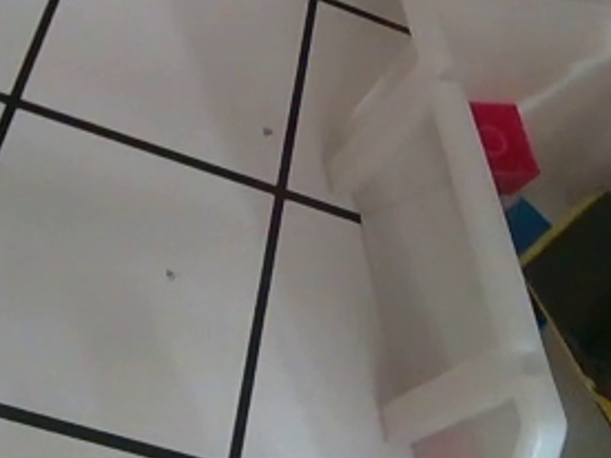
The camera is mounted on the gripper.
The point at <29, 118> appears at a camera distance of 29.1 cm.
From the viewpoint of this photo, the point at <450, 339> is 27.9 cm away.
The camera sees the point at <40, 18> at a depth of 30.9 cm.
